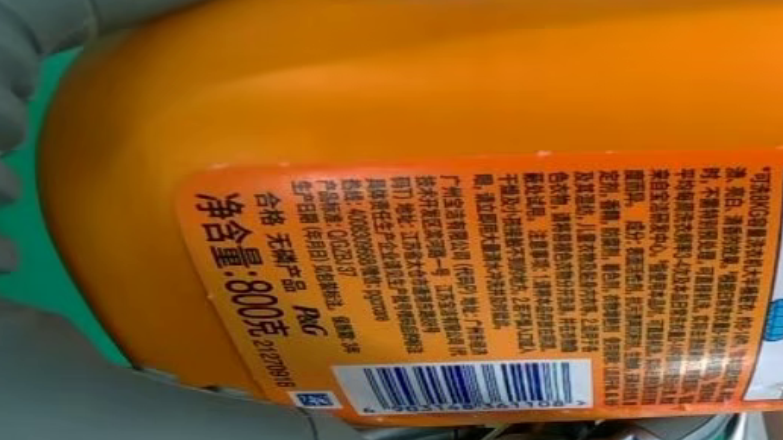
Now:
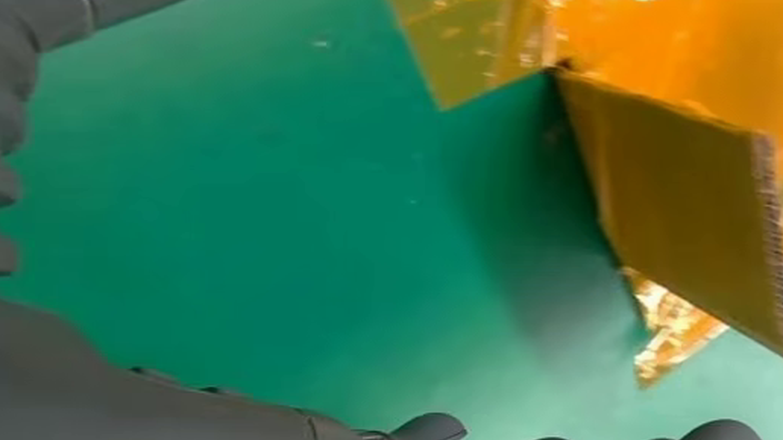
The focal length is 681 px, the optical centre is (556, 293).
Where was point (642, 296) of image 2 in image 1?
out of view
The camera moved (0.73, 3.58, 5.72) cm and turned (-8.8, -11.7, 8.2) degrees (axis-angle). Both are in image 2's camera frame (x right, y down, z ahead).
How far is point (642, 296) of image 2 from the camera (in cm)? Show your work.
Match in image 1: out of view, so can't triangulate
Depth ≈ 33.6 cm
